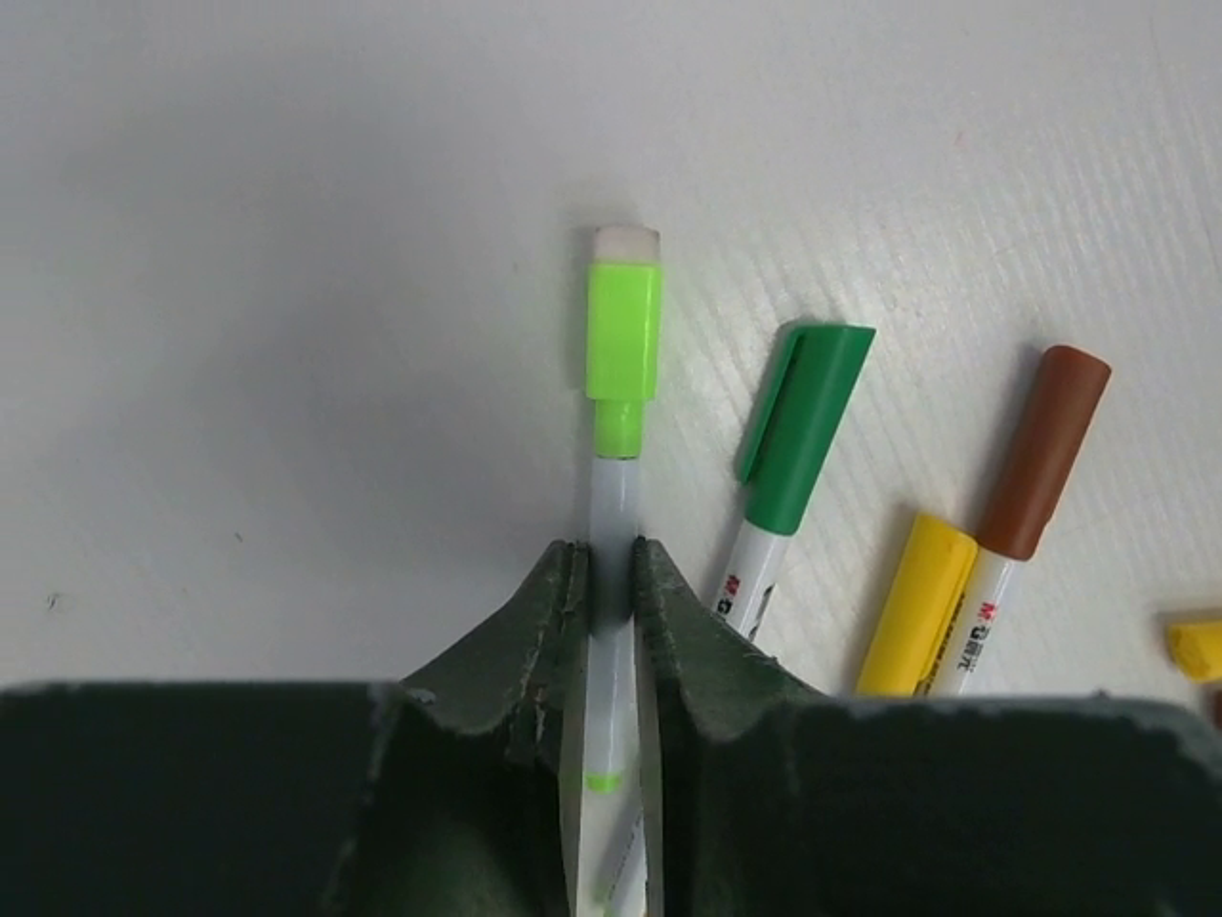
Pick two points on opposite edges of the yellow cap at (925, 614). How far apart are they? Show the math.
Physical size ≈ 1.4 cm
Edges: (886, 601), (949, 623)
Size in the image = √((949 - 886)² + (623 - 601)²) = 67 px
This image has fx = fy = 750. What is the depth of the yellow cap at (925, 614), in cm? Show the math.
Distance from the camera = focal length × physical size / size in the image = 750 × 1.4 / 67 = 15.7 cm
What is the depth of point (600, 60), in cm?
13.0
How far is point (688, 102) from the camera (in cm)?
13.2
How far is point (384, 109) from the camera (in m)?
0.130
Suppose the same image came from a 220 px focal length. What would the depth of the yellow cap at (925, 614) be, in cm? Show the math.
Distance from the camera = focal length × physical size / size in the image = 220 × 1.4 / 67 = 4.6 cm
